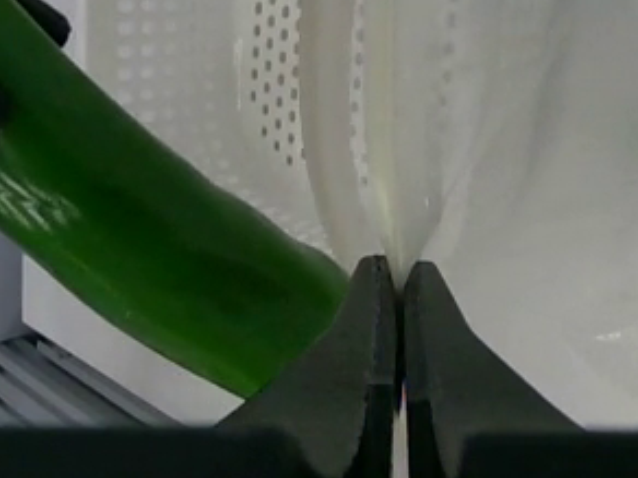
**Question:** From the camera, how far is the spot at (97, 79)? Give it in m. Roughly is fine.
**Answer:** 0.44 meters

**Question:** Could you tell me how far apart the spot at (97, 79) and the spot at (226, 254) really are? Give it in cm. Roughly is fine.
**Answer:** 32 centimeters

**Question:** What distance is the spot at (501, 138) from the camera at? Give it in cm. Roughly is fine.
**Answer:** 35 centimeters

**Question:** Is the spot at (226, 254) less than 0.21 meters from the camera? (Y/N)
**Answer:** Y

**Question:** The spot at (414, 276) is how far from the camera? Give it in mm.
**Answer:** 132 millimeters

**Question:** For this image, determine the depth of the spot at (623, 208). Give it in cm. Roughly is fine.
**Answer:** 33 centimeters

